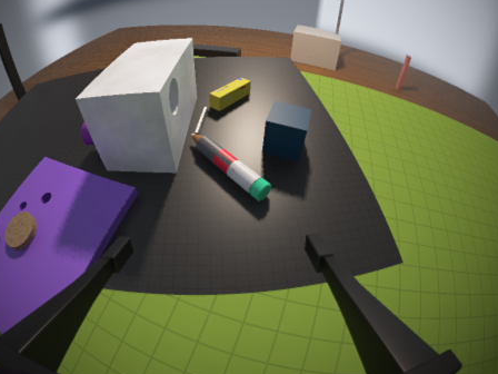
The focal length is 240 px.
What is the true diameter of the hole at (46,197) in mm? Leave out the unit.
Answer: 14
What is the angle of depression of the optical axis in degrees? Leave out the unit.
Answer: 51
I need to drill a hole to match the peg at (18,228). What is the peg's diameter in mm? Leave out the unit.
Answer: 39
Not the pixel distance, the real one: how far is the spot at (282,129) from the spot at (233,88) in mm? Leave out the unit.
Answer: 116
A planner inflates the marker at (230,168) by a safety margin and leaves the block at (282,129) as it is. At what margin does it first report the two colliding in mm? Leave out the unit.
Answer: 34
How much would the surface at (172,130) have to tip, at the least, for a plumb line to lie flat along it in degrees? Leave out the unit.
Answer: 1
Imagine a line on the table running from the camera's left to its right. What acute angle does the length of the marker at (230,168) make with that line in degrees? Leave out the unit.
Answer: 45
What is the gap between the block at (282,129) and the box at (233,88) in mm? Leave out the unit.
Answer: 71
